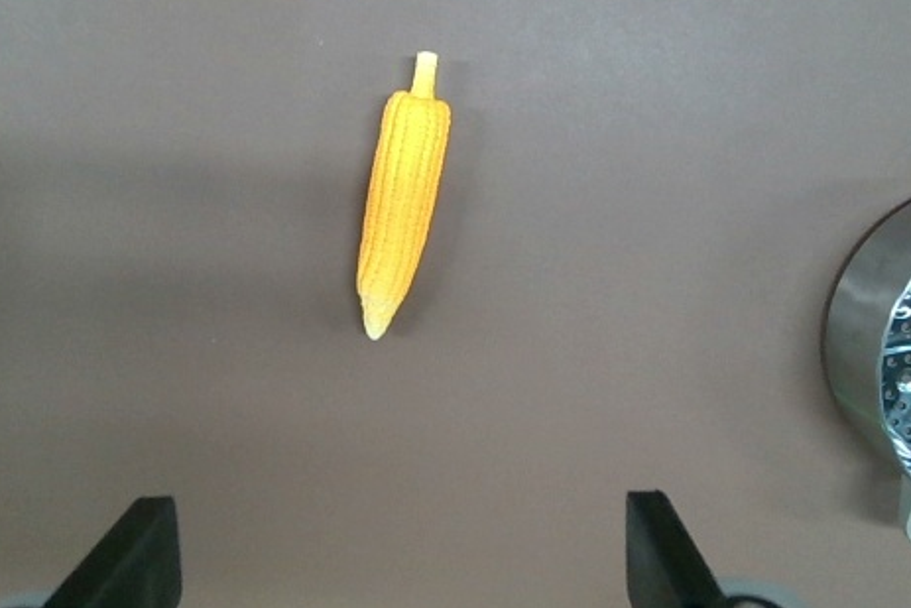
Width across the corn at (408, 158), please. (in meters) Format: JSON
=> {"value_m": 0.047}
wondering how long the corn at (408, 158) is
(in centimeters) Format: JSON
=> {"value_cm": 20.8}
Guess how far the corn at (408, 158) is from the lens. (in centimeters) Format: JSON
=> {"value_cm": 52.2}
